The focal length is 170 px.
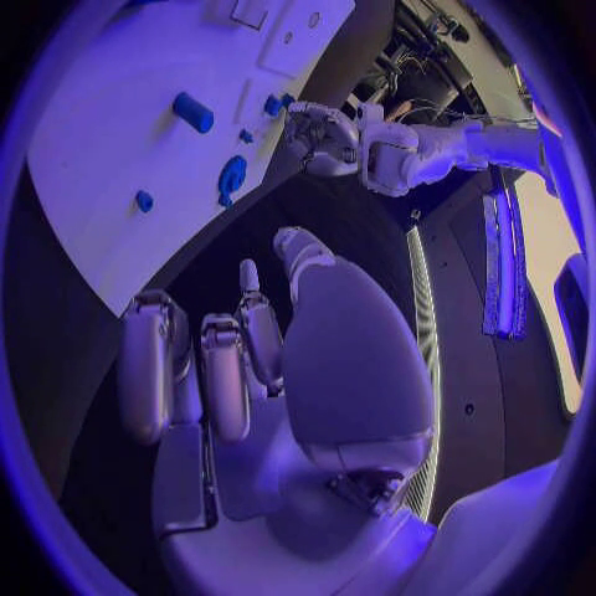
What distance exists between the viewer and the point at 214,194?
0.819 feet

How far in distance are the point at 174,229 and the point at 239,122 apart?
0.154m

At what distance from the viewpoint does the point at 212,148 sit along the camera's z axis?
171mm

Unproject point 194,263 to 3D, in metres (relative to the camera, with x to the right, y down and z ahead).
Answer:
(-0.229, -0.060, 0.340)

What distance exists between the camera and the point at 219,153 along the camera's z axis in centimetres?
18.9

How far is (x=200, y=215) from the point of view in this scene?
9.86 inches

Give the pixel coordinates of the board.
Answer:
[112,149]

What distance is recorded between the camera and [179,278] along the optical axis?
1.021 feet

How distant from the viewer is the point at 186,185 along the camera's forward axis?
0.567ft

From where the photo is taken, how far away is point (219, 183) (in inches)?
9.38

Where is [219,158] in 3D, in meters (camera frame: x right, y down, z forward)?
(-0.109, -0.161, 0.197)

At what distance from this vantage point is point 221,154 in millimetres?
196
